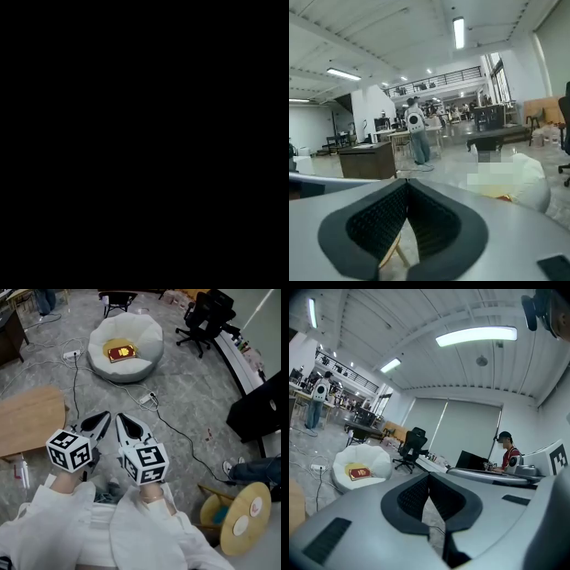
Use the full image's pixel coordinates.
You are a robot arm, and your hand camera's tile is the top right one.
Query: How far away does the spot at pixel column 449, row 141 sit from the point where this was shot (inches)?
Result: 193.4 inches, roughly.
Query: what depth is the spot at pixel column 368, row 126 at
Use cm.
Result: 461.3 centimeters from the camera.
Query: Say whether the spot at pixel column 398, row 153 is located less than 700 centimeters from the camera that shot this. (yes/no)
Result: Yes.
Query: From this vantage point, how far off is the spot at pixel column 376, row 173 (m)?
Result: About 1.999 meters from the camera.
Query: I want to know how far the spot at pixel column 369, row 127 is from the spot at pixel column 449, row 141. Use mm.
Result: It comes to 2877 millimeters.
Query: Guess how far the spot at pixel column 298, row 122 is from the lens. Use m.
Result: The spot at pixel column 298, row 122 sits about 4.084 meters away.
